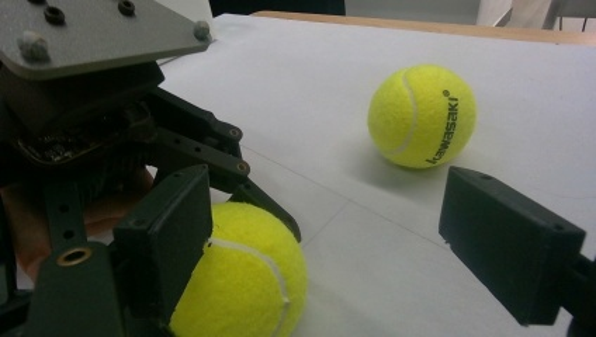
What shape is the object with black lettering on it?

Round, a sphere

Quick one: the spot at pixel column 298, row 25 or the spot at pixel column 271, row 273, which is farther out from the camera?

the spot at pixel column 298, row 25

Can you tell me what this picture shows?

Two yellow-green tennis balls are on a pale tabletop, with the black jaws of a gripper in front and another dark mechanical device at the left by the nearer ball.

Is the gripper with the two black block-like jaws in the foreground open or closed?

It is open, with a wide gap between its jaws.

